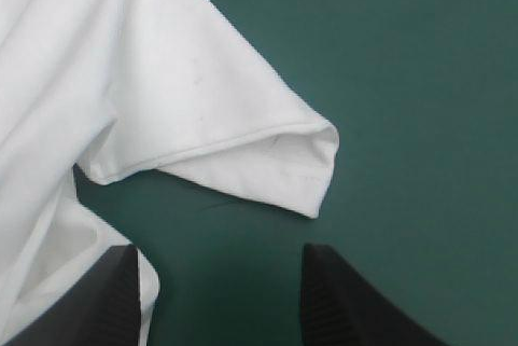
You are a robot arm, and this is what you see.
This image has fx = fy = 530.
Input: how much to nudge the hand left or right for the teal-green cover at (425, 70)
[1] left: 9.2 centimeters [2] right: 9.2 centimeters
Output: [2] right: 9.2 centimeters
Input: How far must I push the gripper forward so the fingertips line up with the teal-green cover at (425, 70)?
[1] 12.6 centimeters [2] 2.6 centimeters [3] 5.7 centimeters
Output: [1] 12.6 centimeters
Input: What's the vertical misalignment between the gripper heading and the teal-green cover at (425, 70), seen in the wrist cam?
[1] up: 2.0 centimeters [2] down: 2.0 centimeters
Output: [1] up: 2.0 centimeters
